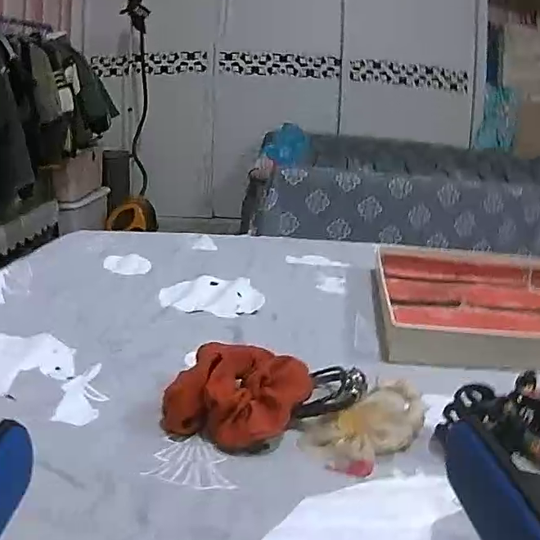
1. If this image were displayed normally, would the cream scrunchie at <366, 424> show up on the right or left half?
right
2. When swapping the cream scrunchie at <366, 424> and the orange scrunchie at <240, 395>, which object travels toward the left of the frame: the cream scrunchie at <366, 424> or the orange scrunchie at <240, 395>?
the cream scrunchie
